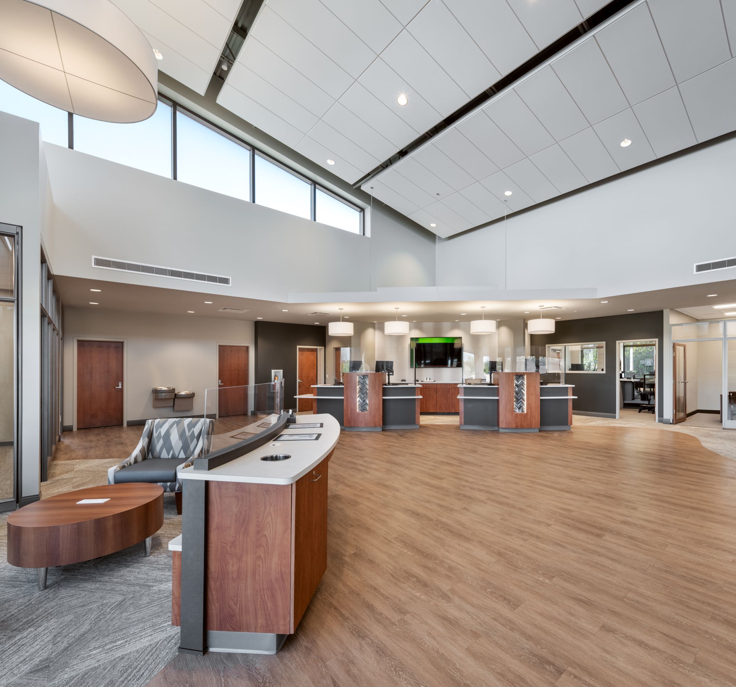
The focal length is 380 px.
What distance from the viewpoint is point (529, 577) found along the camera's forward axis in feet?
8.45

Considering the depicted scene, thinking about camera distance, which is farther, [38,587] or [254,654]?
[38,587]

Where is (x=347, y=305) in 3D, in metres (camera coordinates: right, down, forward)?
(-0.47, -0.89, 8.86)

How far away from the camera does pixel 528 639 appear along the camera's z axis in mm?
1987

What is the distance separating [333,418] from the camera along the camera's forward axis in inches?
136

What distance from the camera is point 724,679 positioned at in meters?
1.74

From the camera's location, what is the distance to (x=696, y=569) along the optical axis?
266 cm

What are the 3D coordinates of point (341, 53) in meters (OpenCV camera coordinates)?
(-0.42, -4.66, 6.09)

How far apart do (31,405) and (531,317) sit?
1120 centimetres

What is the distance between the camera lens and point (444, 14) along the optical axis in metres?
5.24

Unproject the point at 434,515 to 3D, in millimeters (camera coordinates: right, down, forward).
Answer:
(638, 1642, 3613)

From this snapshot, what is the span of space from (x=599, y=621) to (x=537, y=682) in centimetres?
68

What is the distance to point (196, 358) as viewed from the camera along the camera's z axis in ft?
34.1

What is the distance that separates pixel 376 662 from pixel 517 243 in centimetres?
1014

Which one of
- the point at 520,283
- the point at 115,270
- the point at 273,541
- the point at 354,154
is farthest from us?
the point at 520,283

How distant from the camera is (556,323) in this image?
1198 centimetres

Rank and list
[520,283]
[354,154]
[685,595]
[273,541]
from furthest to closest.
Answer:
[520,283] > [354,154] > [685,595] > [273,541]

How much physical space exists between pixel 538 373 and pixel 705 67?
18.3ft

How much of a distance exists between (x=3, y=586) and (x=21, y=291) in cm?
291

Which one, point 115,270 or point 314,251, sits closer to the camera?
point 115,270

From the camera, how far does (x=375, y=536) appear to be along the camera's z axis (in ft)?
10.4

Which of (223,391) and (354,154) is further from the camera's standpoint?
(354,154)

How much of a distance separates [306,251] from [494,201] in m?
4.90
